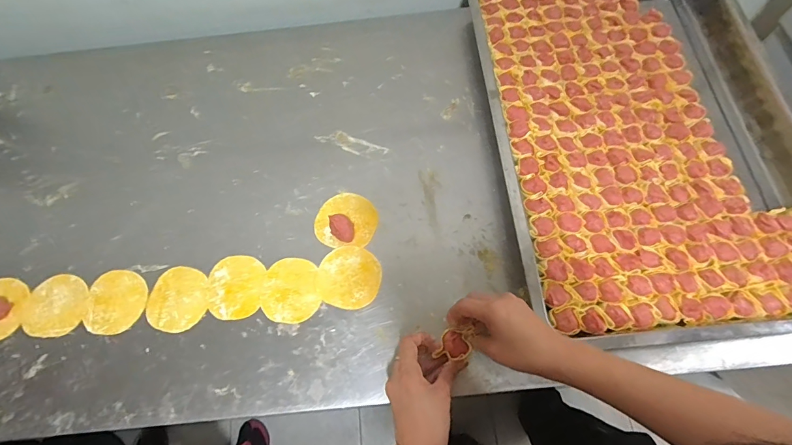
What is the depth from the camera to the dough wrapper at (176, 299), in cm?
50.4
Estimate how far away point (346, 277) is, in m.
0.500
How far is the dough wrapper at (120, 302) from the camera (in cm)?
50.4
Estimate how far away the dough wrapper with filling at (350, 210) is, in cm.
52.1
